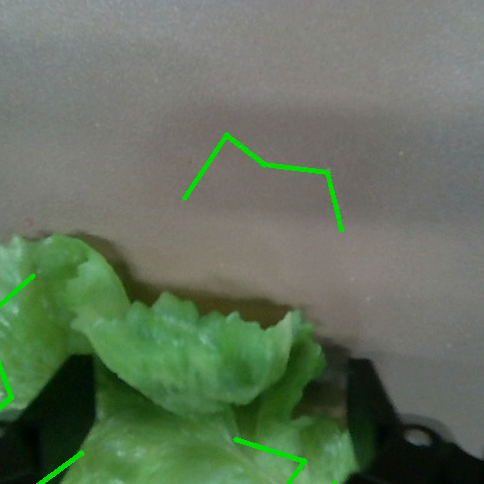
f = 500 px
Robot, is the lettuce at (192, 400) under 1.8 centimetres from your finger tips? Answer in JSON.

{"answer": false}

